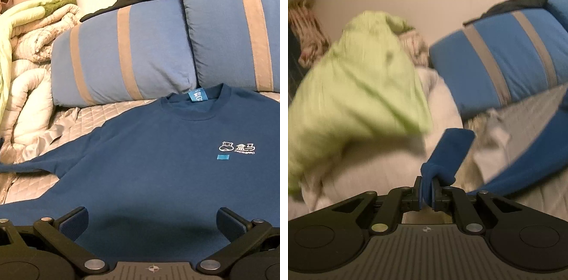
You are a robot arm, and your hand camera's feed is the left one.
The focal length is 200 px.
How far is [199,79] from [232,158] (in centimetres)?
28.4

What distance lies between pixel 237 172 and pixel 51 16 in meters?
0.97

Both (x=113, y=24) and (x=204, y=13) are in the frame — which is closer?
(x=204, y=13)

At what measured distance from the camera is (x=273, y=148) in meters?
0.25

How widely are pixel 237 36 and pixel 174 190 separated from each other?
1.201 feet

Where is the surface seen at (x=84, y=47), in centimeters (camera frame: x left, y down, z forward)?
(18.9, -31.2, 58.8)

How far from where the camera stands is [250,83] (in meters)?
0.39

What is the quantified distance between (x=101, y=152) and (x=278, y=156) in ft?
1.03

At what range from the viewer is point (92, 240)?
0.763 ft

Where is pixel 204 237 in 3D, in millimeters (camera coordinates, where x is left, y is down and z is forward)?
(-69, 104, 183)

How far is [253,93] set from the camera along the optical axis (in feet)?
1.15

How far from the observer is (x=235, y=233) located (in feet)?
0.29

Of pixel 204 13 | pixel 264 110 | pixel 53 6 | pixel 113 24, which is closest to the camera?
pixel 264 110

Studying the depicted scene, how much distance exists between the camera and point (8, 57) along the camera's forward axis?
0.55 meters

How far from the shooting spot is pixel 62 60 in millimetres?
646

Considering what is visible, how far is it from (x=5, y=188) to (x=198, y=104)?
0.60m

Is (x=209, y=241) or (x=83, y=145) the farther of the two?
(x=83, y=145)

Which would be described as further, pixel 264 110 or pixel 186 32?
pixel 186 32

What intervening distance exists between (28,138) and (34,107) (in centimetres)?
11.8

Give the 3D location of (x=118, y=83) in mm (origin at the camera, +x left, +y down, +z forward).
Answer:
(68, -175, 586)

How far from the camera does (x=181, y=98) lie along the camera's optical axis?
1.538 feet

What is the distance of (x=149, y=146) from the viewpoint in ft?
1.15

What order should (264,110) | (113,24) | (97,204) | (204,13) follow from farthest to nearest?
(113,24) → (204,13) → (264,110) → (97,204)
